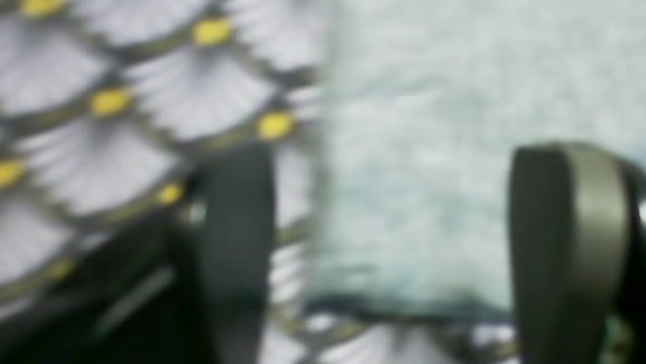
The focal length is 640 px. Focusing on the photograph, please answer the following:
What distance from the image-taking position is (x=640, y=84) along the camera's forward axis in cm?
15.6

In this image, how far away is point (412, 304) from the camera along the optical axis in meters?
0.149

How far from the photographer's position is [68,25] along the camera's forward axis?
0.160 metres

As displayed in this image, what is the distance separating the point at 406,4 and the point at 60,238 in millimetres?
100

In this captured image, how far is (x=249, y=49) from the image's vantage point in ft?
0.524

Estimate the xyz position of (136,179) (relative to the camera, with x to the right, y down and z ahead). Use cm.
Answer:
(-4.3, 0.0, 15.6)

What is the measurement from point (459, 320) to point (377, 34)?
0.073m

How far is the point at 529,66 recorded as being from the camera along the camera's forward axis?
6.20 inches

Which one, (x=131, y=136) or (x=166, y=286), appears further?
(x=131, y=136)

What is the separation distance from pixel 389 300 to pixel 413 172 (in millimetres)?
32

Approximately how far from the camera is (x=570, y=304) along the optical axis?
0.081 metres

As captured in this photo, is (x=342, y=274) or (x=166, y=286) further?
(x=342, y=274)

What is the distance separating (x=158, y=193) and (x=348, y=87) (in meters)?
0.052

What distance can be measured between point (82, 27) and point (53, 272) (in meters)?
0.058

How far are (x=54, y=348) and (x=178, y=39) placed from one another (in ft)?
0.341

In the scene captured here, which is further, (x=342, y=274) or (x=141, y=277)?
(x=342, y=274)

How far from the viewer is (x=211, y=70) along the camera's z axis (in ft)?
0.522

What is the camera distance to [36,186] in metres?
0.155

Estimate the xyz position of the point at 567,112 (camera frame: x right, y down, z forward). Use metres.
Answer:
(0.062, -0.017, 0.156)

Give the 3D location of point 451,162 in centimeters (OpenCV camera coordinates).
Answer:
(3.2, -0.5, 15.5)

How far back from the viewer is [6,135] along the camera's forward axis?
15.7 centimetres
